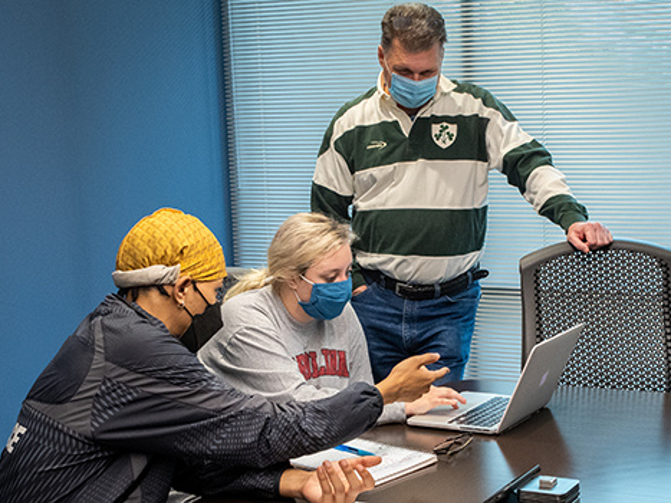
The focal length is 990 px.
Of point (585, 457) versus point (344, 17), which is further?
point (344, 17)

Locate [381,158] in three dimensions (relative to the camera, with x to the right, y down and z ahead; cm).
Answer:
(14, -29, 304)

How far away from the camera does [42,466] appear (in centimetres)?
168

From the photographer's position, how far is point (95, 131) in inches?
145

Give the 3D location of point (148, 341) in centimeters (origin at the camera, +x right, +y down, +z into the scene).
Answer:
(-32, 15, 171)

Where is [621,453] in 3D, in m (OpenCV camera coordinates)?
(0.56, 0.40, 1.91)

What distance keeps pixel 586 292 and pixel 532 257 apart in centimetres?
18

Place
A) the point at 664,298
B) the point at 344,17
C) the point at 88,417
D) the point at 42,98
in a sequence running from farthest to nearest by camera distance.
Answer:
the point at 344,17
the point at 42,98
the point at 664,298
the point at 88,417

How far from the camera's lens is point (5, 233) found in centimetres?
331

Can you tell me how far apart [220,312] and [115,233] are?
4.55 ft

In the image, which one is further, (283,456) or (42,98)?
(42,98)

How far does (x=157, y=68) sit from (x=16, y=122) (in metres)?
0.79

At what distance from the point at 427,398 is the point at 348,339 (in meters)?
0.32

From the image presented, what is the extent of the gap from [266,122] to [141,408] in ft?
9.02

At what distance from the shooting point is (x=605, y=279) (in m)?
2.67

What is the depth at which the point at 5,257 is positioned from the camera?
331 centimetres

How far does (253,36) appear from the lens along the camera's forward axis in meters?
4.27

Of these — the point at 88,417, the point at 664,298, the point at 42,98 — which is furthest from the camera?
the point at 42,98

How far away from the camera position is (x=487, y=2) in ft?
12.6

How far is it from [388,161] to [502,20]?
1.11 metres

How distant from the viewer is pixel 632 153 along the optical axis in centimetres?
365

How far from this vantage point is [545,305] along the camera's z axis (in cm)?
272

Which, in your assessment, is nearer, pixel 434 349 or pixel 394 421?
pixel 394 421
